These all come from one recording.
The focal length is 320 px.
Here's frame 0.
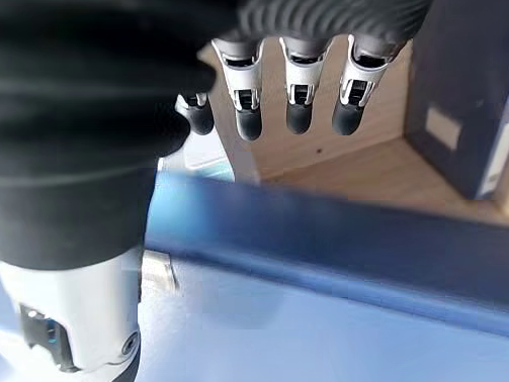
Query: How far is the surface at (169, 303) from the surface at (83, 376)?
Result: 44 mm
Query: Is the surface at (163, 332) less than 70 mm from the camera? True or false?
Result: False
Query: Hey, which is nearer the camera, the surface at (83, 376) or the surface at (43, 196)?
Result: The surface at (43, 196)
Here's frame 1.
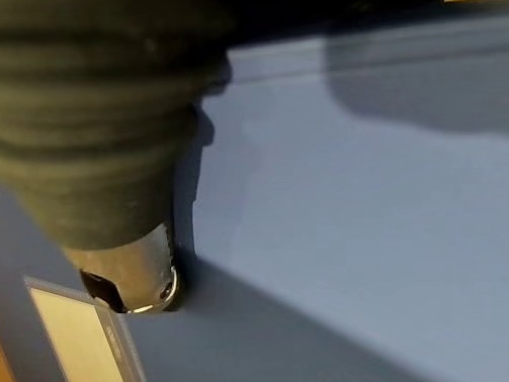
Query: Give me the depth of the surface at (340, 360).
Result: 84 mm
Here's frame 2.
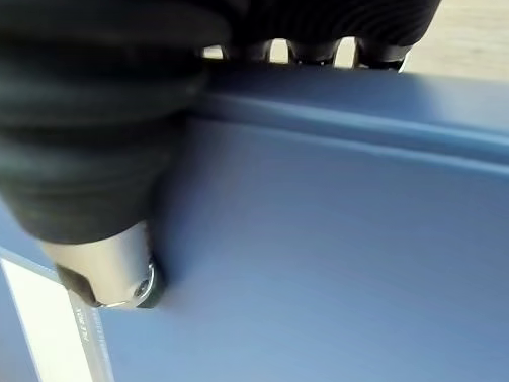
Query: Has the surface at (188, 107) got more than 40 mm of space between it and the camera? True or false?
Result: True
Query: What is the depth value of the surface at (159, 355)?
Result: 109 mm
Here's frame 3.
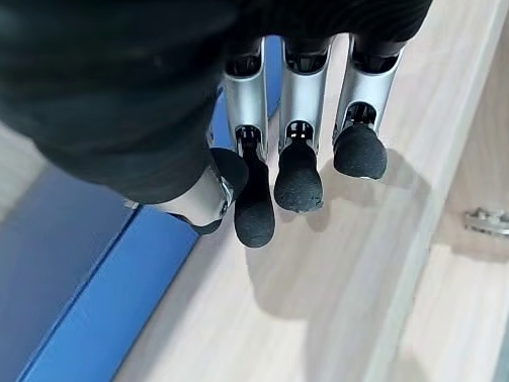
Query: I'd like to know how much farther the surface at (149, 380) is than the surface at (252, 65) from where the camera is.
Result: 75 mm
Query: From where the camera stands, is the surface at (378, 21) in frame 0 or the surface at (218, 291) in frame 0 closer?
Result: The surface at (378, 21) in frame 0
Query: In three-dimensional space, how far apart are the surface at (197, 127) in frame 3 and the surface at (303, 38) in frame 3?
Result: 47 mm
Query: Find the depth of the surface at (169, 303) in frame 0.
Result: 152 mm
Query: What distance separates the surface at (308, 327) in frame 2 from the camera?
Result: 85 mm
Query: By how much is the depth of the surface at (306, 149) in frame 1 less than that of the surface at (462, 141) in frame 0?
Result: 467 mm
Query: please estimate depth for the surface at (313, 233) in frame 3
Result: 159 mm
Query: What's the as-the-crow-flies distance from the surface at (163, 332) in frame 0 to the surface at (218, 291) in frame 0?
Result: 52 mm
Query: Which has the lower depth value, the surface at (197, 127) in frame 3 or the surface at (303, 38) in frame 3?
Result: The surface at (197, 127) in frame 3
